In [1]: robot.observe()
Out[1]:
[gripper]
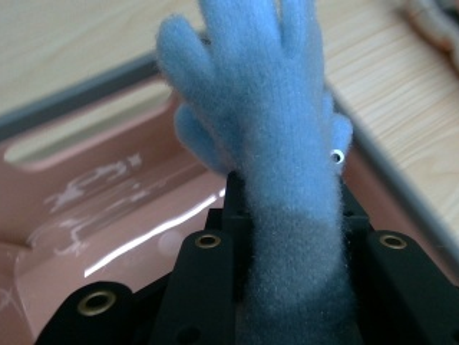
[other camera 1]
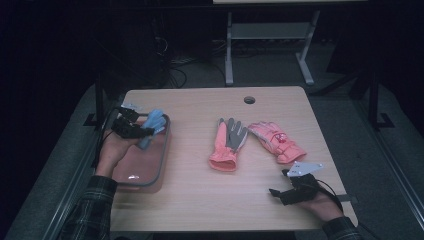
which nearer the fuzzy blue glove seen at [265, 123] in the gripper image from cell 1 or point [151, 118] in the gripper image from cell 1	The fuzzy blue glove seen at [265, 123] in the gripper image from cell 1
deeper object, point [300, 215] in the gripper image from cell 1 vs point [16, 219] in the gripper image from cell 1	Point [16, 219] in the gripper image from cell 1
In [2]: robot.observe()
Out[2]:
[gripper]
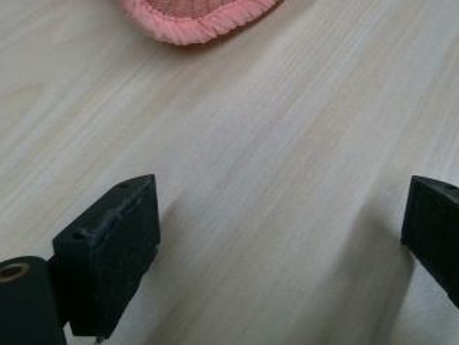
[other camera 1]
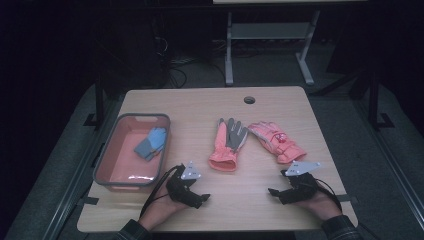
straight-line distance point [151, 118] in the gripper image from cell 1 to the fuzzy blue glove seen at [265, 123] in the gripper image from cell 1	11 centimetres
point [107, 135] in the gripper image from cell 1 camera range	17 centimetres
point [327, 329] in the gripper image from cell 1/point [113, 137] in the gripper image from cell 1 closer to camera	Point [327, 329] in the gripper image from cell 1
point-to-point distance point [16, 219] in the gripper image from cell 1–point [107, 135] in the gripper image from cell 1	7 centimetres
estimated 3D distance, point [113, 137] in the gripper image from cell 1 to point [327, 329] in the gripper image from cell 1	14 centimetres
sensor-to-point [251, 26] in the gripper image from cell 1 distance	9 centimetres
